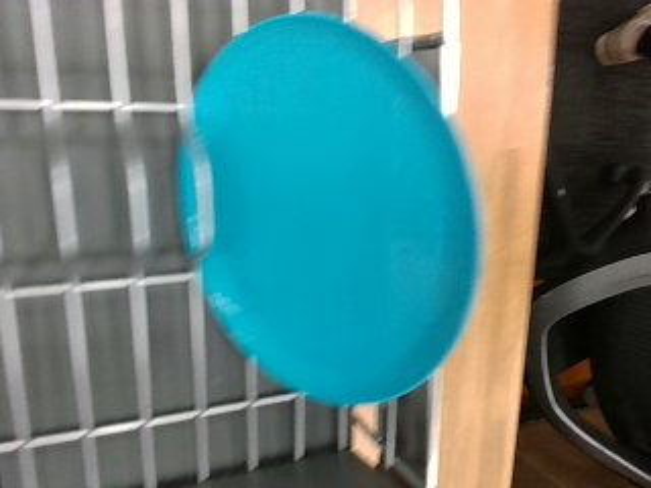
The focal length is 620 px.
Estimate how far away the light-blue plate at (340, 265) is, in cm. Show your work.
Real size ~ 17.2 cm
Edge pixels: (263, 23), (394, 394)
Size in the image = sqrt((394 - 263)**2 + (394 - 23)**2) = 393 px
Distance = focal length * real size / size in the image = 620 * 17.2 / 393 = 27.1 cm
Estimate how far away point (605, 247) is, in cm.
93.2
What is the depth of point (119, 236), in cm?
33.4
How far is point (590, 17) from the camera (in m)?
1.42
